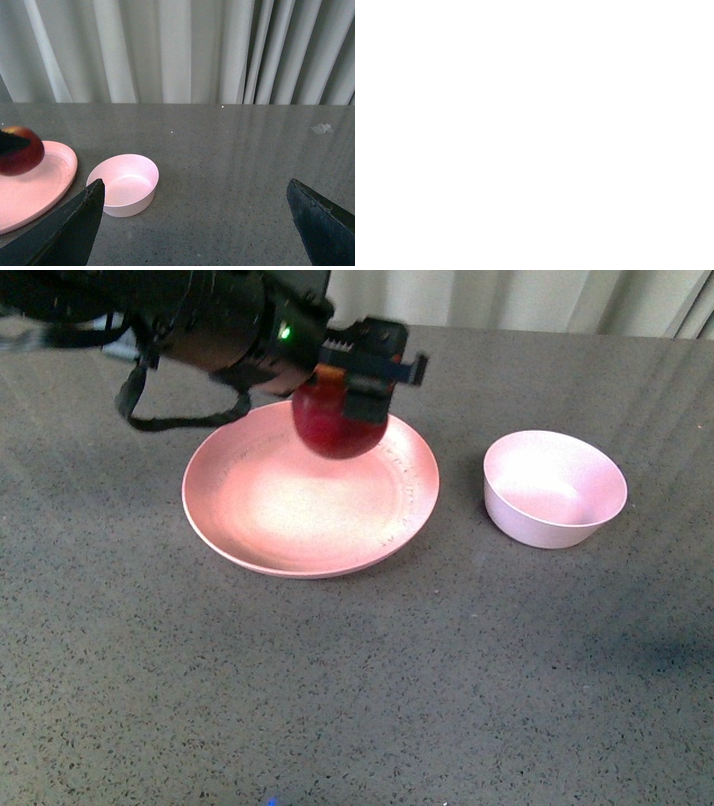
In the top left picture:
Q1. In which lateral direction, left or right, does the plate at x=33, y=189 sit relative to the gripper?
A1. left

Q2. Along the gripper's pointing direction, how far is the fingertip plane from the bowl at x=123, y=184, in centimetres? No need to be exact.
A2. 24 cm

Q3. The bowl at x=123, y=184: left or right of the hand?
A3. left

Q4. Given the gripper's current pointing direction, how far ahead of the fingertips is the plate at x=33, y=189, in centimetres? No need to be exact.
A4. 23 cm

